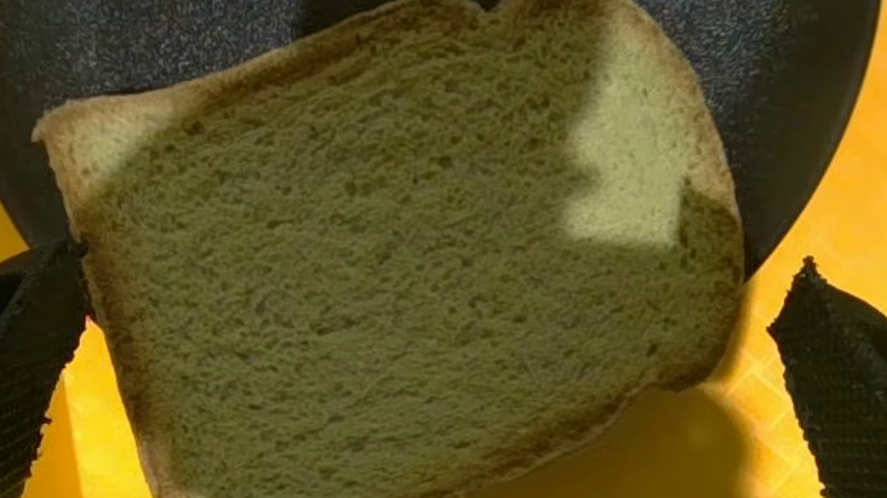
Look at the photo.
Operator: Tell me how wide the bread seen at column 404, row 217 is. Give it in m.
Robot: The breadth of the bread seen at column 404, row 217 is about 0.134 meters.
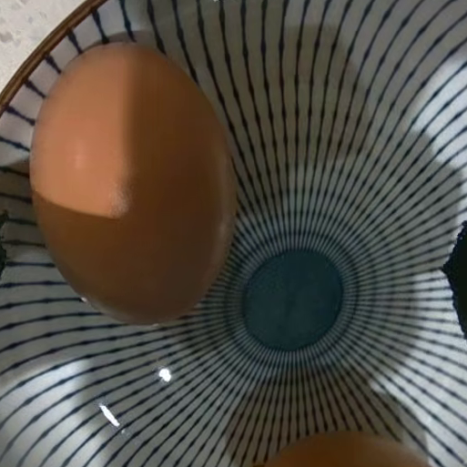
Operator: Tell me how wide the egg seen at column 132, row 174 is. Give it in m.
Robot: The breadth of the egg seen at column 132, row 174 is about 0.041 meters.
